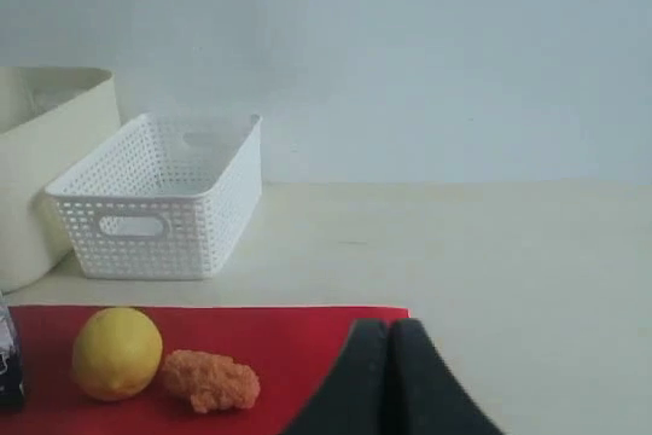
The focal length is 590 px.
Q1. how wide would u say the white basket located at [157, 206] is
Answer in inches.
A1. 8.3

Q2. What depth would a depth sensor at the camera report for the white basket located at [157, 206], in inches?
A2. 19.8

